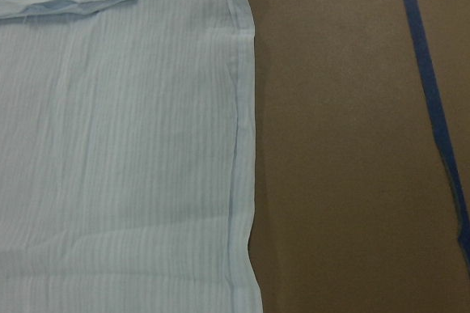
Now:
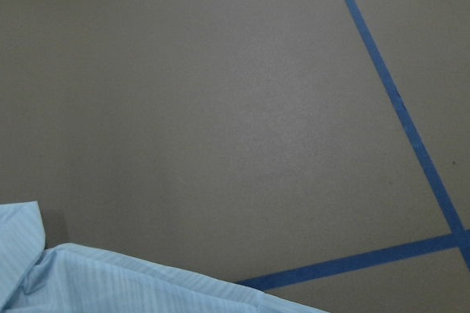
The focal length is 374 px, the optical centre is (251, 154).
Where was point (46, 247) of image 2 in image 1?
out of view
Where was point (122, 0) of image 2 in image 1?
out of view
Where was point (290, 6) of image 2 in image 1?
out of view
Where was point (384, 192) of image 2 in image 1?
out of view
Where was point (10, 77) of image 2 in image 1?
out of view
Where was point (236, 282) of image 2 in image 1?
out of view
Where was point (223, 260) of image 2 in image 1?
out of view
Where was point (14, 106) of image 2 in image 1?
out of view
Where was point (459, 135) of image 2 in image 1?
out of view
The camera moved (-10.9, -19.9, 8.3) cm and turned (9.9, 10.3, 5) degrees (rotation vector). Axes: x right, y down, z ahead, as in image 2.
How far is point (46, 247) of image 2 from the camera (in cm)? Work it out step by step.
Match in image 1: out of view, so can't triangulate
Estimated depth ~ 27.6 cm
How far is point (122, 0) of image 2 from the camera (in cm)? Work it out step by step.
Match in image 1: out of view, so can't triangulate
Estimated depth ~ 39.6 cm
